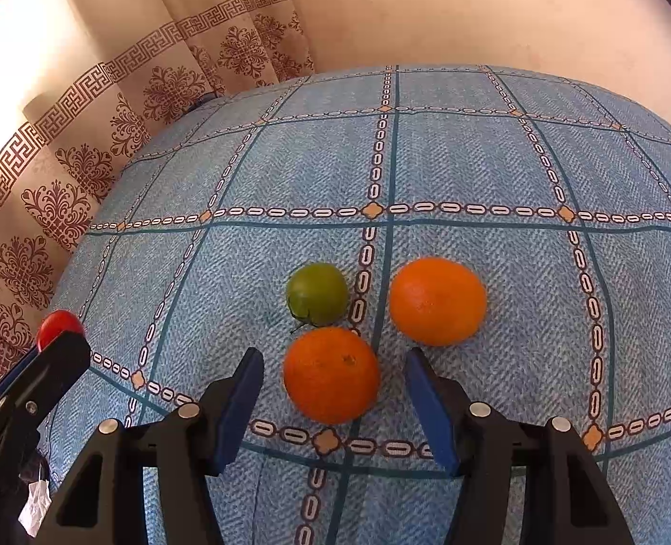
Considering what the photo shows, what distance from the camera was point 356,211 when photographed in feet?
0.576

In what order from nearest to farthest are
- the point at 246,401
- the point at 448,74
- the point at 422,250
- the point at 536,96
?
the point at 246,401 < the point at 422,250 < the point at 536,96 < the point at 448,74

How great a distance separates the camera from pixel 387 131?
0.213 metres

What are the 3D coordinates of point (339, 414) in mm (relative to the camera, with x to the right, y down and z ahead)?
(2, 53, 100)

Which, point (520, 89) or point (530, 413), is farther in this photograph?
point (520, 89)

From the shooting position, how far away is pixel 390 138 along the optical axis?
20.7 centimetres

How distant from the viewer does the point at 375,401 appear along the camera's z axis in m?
0.116

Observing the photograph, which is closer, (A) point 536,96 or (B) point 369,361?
(B) point 369,361

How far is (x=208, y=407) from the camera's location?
76mm

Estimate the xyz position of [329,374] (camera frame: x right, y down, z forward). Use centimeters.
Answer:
(-0.2, 3.6, 9.9)

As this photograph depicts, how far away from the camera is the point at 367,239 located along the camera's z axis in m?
0.162

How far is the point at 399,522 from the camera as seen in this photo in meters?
0.084

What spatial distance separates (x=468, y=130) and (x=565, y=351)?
177mm

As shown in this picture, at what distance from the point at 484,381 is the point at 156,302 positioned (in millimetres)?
201

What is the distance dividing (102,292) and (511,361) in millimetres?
305

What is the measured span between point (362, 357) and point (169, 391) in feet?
0.375

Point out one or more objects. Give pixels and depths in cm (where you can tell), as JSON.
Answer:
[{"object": "green fruit", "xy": [317, 293], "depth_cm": 12.7}, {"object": "apple", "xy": [58, 328]}]

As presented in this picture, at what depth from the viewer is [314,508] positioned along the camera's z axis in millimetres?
94
